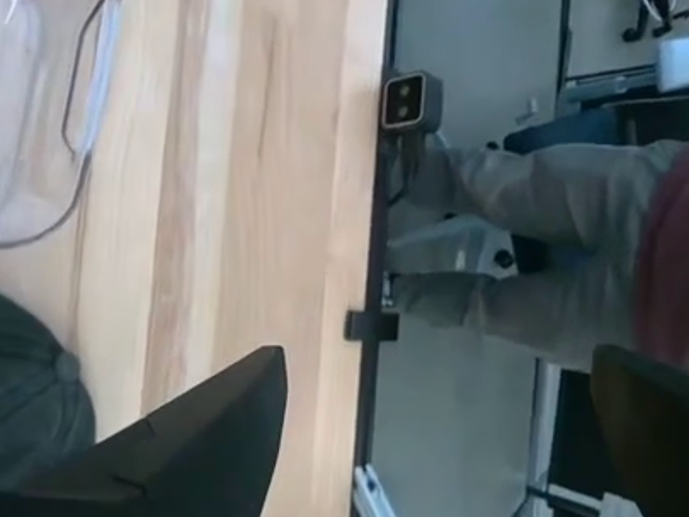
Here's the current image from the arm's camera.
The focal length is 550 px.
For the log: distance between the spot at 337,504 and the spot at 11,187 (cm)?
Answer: Around 34.5 cm
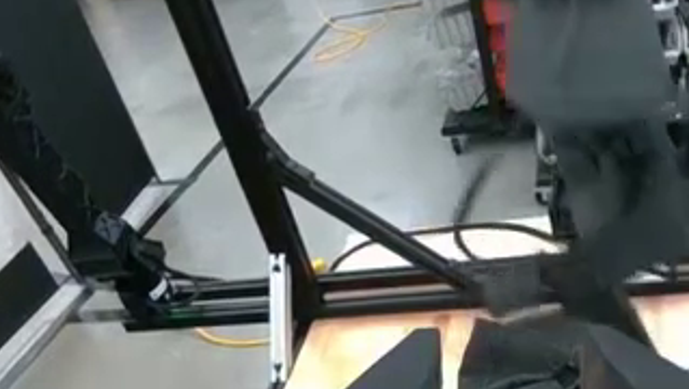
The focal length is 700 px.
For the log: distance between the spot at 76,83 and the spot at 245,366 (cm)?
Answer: Around 161.8 cm
